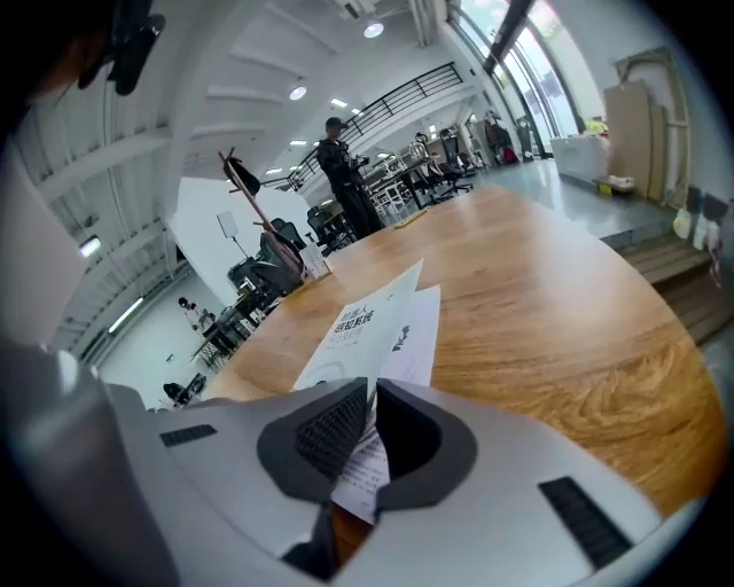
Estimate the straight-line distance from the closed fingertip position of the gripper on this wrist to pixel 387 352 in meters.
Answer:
0.099

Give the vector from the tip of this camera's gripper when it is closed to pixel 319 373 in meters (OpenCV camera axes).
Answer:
(-0.068, 0.060, 0.124)

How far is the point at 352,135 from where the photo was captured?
4336 mm

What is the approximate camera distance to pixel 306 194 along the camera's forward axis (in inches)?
210.44

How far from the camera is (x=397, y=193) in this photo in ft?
14.777

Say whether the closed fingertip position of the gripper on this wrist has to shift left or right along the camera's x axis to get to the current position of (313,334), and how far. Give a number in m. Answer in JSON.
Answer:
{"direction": "left", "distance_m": 0.110}

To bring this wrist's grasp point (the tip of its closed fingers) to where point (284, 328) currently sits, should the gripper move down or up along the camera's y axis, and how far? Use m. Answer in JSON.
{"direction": "down", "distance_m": 0.042}

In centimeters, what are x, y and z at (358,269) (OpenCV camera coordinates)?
(-3.9, -7.4, 51.7)

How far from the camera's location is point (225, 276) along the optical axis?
245.3 cm

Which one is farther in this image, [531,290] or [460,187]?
[460,187]

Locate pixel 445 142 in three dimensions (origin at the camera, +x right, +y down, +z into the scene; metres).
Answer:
(1.124, -2.312, 2.015)

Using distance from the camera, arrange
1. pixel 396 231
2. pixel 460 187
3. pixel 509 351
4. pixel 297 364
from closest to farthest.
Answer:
1. pixel 509 351
2. pixel 297 364
3. pixel 396 231
4. pixel 460 187

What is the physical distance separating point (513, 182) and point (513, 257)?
9.834 feet

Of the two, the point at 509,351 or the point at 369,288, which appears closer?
the point at 509,351

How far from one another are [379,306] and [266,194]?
16.148 feet

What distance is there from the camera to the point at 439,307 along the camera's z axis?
0.215 meters

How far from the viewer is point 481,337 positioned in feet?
0.497

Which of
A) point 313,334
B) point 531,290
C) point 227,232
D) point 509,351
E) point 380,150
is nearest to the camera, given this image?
point 509,351

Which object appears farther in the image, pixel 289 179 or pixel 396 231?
pixel 289 179

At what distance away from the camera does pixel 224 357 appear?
2.301 metres

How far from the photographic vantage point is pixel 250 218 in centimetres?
310.5

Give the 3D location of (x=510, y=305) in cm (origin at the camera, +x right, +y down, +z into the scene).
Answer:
(15.0, 1.2, 15.7)

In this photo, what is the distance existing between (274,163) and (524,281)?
6774mm

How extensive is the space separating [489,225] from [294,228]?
260.7 centimetres

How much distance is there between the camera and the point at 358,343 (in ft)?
0.795

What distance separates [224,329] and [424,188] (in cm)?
392.9

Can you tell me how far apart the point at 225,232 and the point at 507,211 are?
121.73 inches
